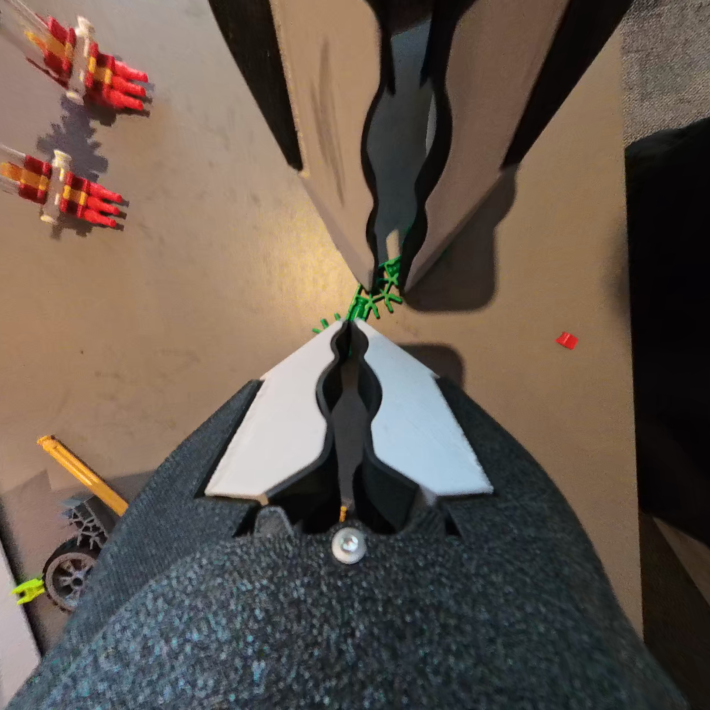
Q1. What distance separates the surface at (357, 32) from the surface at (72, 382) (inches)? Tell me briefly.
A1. Roughly 8.2in in a straight line.

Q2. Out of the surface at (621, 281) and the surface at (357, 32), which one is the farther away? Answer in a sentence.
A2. I'd go with the surface at (621, 281).

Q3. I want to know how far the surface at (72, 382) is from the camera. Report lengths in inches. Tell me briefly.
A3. Around 6.6in.

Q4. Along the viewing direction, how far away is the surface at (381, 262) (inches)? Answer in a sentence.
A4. It's 6.1in away.

